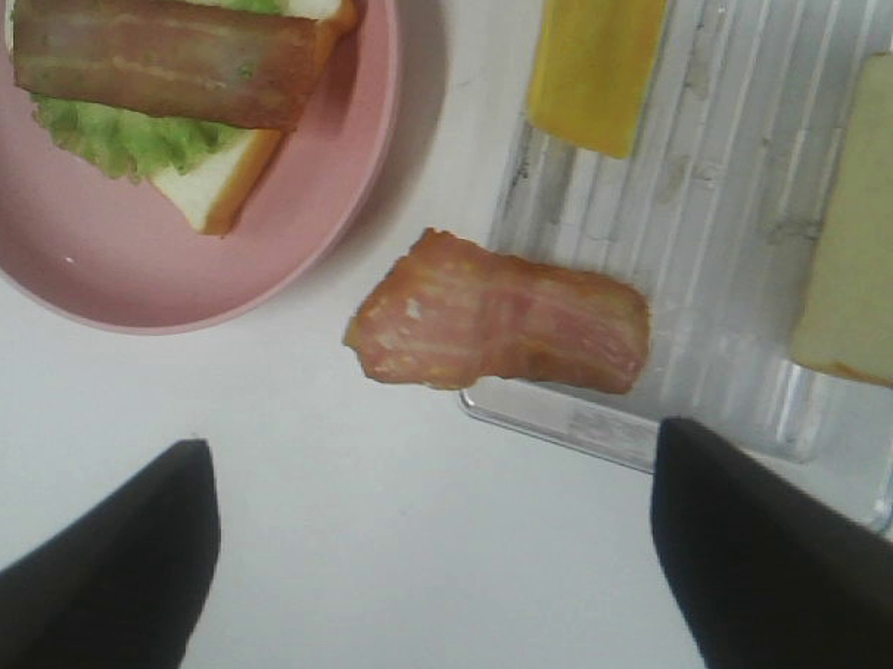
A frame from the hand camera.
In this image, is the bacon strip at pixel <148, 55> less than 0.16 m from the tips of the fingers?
No.
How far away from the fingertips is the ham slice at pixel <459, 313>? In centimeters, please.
That's about 10.7 cm.
